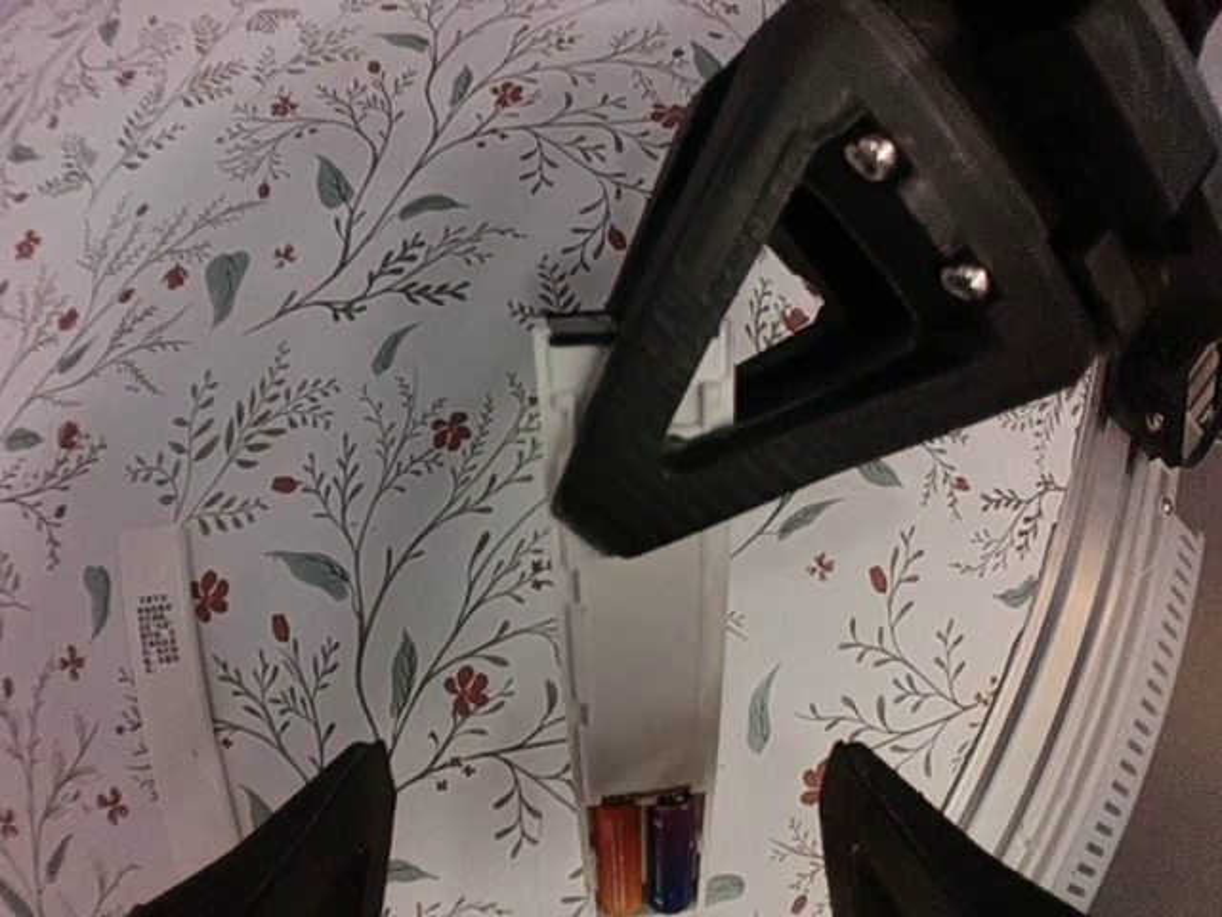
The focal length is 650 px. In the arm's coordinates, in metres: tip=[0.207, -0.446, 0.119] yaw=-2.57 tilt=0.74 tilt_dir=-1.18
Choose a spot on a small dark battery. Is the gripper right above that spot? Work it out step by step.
Small dark battery: pixel (673, 831)
Going straight down, the gripper lands at: (590, 762)
Offset right in the image: about 0.019 m
Offset up in the image: about -0.018 m
Image right, in the arm's axes = (cos(yaw), sin(yaw)) = (cos(-2.57), sin(-2.57)) = (-0.841, -0.541)
Image up, in the arm's axes = (-sin(yaw), cos(yaw)) = (0.541, -0.841)
Move = offset right * image right + offset up * image up = 0.019 * (-0.841, -0.541) + (-0.018) * (0.541, -0.841) = (-0.026, 0.005) m
Goal = tip + move = (0.207, -0.446) + (-0.026, 0.005) = (0.181, -0.441) m
Length of the move = sqrt((-0.026)^2 + 0.005^2) = 0.026 m
Lined up (within 0.02 m)? 0.026 >= 0.02, so no
